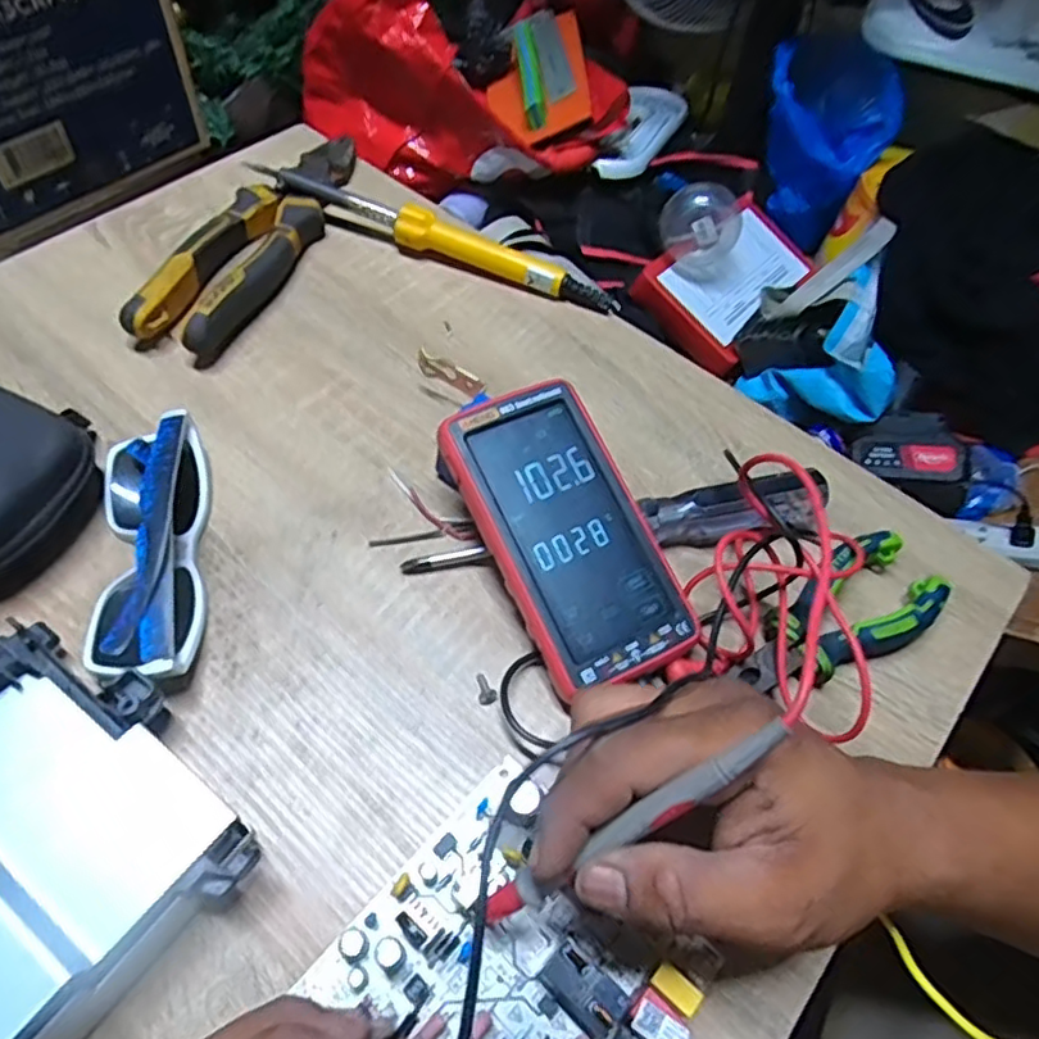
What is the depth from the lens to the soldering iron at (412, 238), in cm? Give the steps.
Edges: (276, 183), (605, 293)
Real size parallel to the image plane: about 23.5 cm
Size in the image = sqrt((605 - 276)^2 + (293 - 183)^2) = 347 px
Focal length: about 750 px
Distance from the camera = focal length * real size / size in the image = 750 * 23.5 / 347 = 50.8 cm
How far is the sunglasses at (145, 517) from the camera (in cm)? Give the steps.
Edges: (178, 409), (147, 678)
Real size parallel to the image plane: about 12.8 cm
Size in the image = sqrt((178 - 147)^2 + (678 - 409)^2) = 271 px
Distance from the camera = focal length * real size / size in the image = 750 * 12.8 / 271 = 35.4 cm
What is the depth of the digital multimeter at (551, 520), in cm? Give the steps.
Edges: (497, 396), (636, 679)
Real size parallel to the image plane: about 15.2 cm
Size in the image = sqrt((636 - 497)^2 + (679 - 396)^2) = 315 px
Distance from the camera = focal length * real size / size in the image = 750 * 15.2 / 315 = 36.2 cm
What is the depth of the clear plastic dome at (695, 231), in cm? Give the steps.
Edges: (699, 181), (699, 280)
Real size parallel to the image plane: about 12.4 cm
Size in the image = 280 - 181 = 99 px
Distance from the camera = focal length * real size / size in the image = 750 * 12.4 / 99 = 93.9 cm
